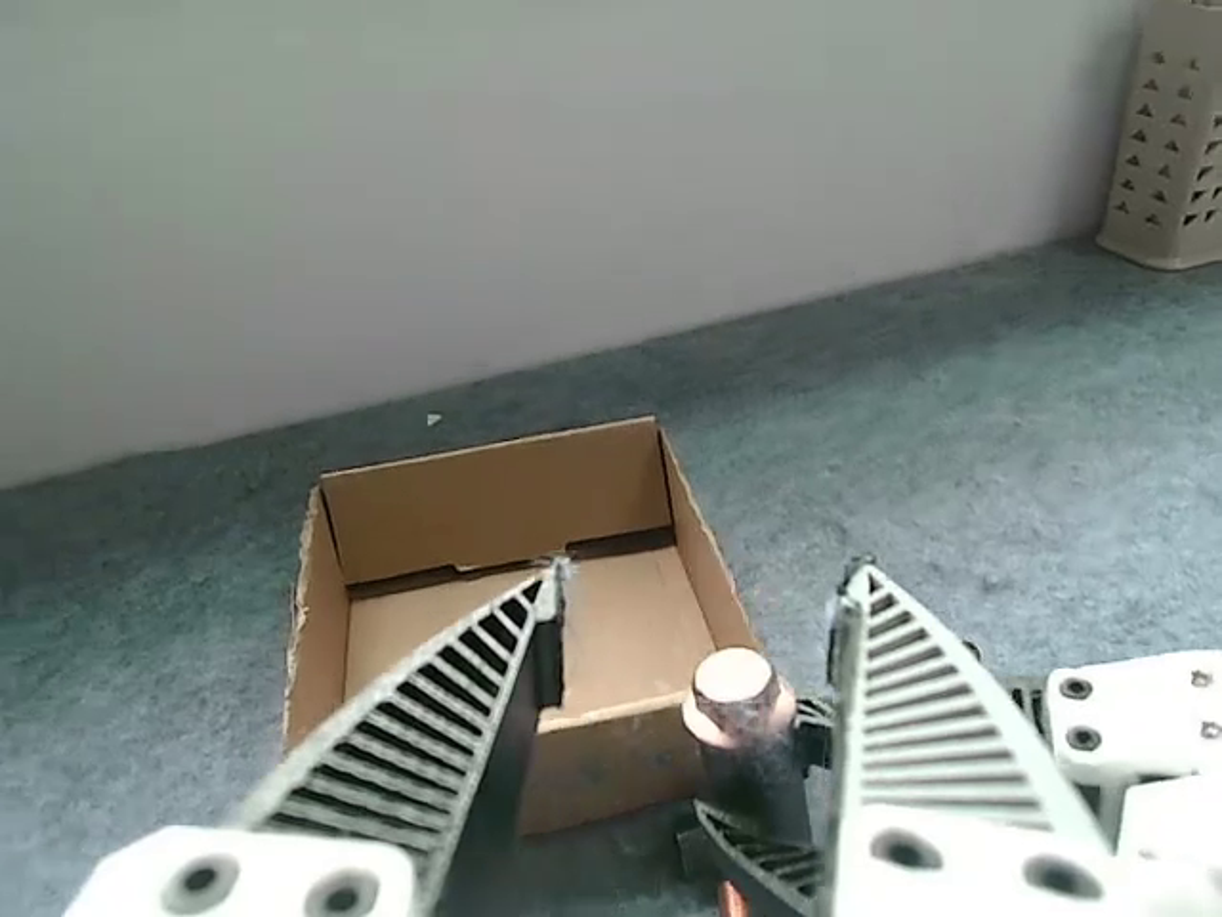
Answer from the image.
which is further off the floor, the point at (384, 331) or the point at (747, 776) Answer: point at (747, 776)
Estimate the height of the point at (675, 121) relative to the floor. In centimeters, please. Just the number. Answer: 13.1
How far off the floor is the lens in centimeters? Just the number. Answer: 27.1
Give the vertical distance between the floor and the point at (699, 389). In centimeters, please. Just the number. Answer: 0.0
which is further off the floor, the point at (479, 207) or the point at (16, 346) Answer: point at (479, 207)
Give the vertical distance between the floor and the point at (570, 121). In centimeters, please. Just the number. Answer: 14.0
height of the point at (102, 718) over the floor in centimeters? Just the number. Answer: 0.0
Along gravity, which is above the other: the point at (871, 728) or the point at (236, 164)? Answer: point at (871, 728)
